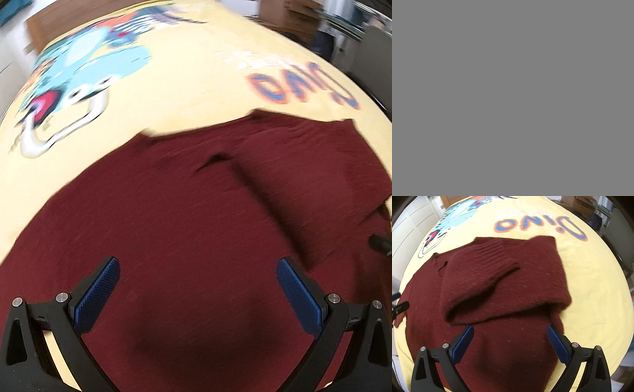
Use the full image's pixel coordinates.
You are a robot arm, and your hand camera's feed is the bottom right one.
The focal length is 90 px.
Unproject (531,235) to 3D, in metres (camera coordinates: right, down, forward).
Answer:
(0.055, -0.173, 0.206)

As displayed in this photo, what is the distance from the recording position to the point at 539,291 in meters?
0.12

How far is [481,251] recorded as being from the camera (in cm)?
16.4

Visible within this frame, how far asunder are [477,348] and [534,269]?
0.528 feet

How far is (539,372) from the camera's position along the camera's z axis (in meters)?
0.12

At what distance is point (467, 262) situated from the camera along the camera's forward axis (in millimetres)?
157

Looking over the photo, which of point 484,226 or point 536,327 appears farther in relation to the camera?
point 484,226

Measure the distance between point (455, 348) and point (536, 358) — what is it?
119mm

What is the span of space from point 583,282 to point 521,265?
0.14m

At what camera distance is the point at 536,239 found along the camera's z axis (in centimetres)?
16.0

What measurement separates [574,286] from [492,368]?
0.22 meters

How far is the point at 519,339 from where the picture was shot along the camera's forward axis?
0.442 feet

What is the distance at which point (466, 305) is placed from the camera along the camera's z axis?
14.2 cm

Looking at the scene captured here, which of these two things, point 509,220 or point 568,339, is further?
point 509,220

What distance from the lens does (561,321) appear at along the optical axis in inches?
5.12

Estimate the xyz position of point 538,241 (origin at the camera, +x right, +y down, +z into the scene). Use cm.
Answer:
(5.5, -11.8, 15.8)

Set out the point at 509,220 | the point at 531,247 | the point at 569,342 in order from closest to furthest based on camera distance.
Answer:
the point at 569,342 < the point at 531,247 < the point at 509,220

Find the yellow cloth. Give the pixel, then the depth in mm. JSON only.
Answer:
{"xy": [588, 280], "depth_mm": 157}
